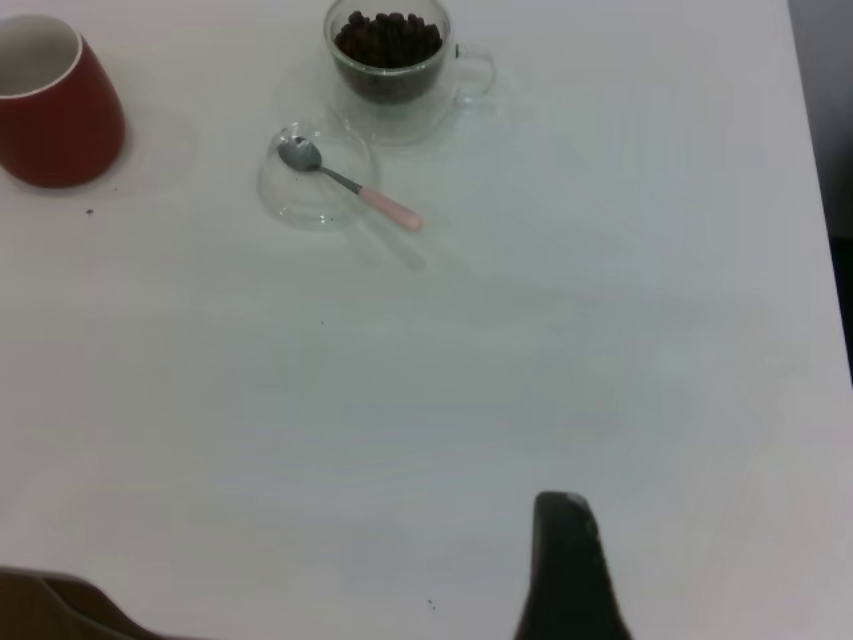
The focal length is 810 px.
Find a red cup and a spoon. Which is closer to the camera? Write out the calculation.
Red cup: pixel (60, 107), depth ≈ 51.9 cm
Spoon: pixel (297, 152), depth ≈ 57.2 cm
Comparison: 51.9 < 57.2
Closer: red cup
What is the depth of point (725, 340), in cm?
51.8
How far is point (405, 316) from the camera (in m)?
0.519
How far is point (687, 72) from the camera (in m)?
0.626
